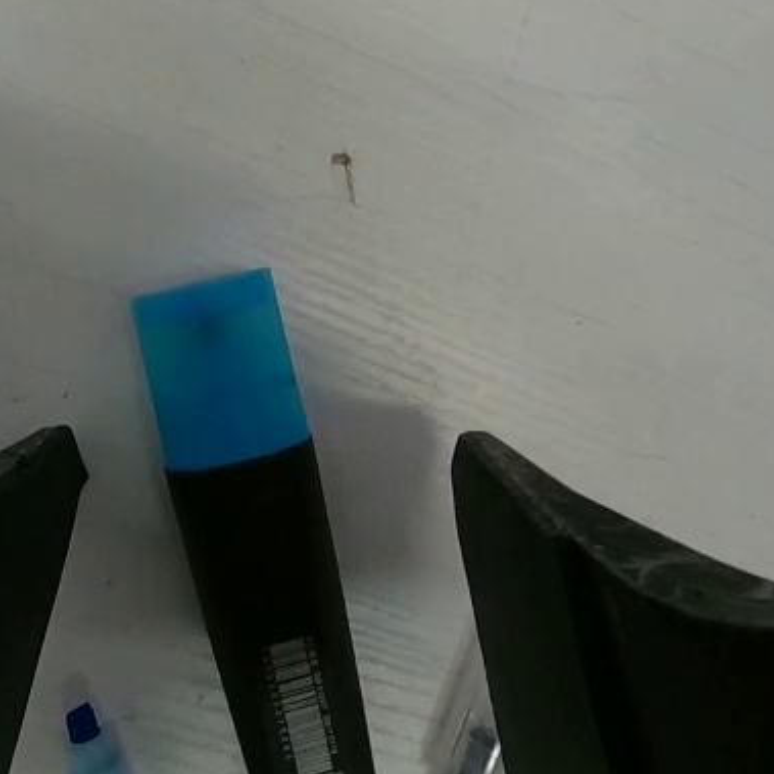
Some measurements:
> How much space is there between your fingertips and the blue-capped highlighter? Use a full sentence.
The gap from the gripper tips to the blue-capped highlighter is around 2.3 cm.
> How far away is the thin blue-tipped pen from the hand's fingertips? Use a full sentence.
The Euclidean distance from the gripper fingertips to the thin blue-tipped pen is 6.7 cm.
